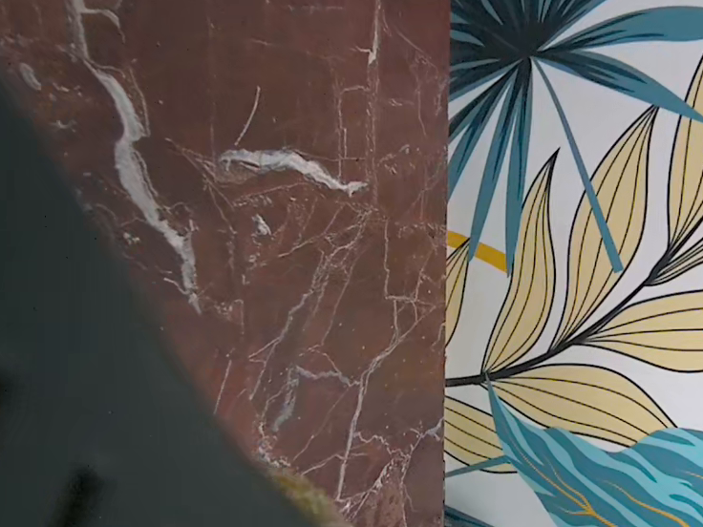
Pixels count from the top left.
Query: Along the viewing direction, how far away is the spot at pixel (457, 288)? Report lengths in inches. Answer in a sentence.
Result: From the viewpoint of this photo, the spot at pixel (457, 288) is 25.4 in away.
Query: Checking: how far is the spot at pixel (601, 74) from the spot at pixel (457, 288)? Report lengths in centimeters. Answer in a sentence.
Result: A straight line from the spot at pixel (601, 74) to the spot at pixel (457, 288) would be 23.7 cm long.
